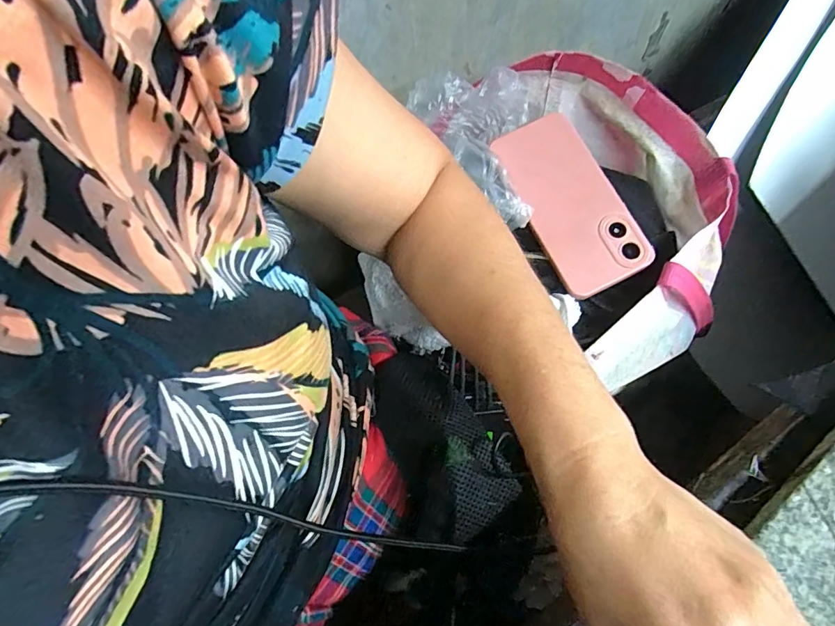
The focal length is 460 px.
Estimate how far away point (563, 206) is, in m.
0.396
